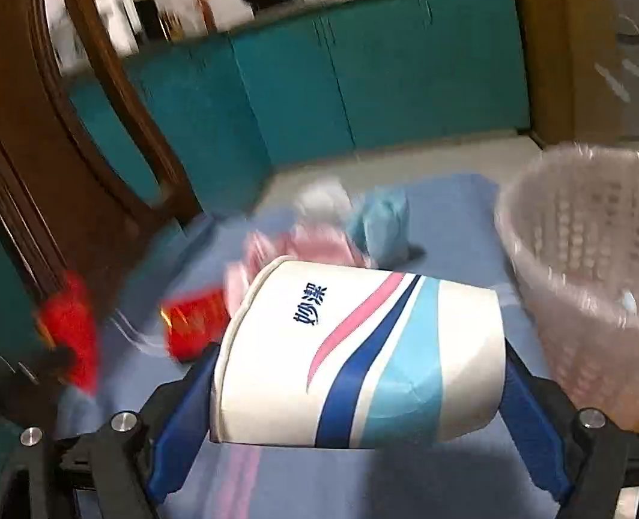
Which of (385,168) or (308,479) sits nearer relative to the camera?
(308,479)

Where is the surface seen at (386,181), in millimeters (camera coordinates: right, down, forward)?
(268, -316, 1455)

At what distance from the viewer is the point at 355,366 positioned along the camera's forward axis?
9.6cm

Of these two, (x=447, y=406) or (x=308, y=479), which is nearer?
(x=447, y=406)

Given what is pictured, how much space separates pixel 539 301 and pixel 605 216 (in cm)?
22.9

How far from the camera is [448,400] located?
93 millimetres

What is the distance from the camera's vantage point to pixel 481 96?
1385 millimetres

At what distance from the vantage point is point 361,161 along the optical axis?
65.71 inches

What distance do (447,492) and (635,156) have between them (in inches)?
15.29

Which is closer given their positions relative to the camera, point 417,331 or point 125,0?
point 417,331

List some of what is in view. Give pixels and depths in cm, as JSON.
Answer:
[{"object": "white paper cup", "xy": [360, 356], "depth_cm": 9.8}]

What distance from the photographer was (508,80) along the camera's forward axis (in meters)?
1.308

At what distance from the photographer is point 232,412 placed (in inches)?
3.81

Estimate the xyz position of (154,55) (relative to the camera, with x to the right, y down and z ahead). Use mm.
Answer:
(-533, -620, 940)

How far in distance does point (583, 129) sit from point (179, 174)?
1173mm

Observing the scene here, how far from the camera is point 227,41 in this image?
4.534 ft

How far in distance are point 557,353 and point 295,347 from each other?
0.815 ft

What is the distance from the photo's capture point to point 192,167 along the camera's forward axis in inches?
45.31
